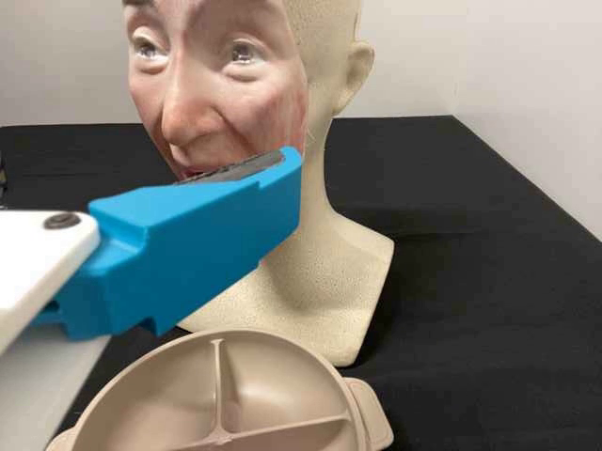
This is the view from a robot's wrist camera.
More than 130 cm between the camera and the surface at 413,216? no
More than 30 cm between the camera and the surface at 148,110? no
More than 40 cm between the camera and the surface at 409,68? yes
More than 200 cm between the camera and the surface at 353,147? no
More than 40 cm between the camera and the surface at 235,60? no
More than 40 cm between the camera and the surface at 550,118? yes
